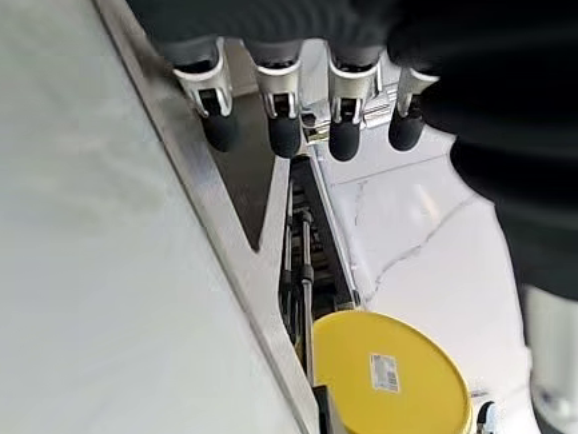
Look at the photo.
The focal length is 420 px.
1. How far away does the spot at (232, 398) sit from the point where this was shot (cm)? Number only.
13
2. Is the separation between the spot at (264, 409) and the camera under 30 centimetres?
yep
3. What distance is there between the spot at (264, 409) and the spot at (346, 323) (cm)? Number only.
35
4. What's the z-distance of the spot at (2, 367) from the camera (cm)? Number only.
7
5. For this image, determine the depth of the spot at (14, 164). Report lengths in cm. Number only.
8
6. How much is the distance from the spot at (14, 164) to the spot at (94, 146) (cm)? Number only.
2
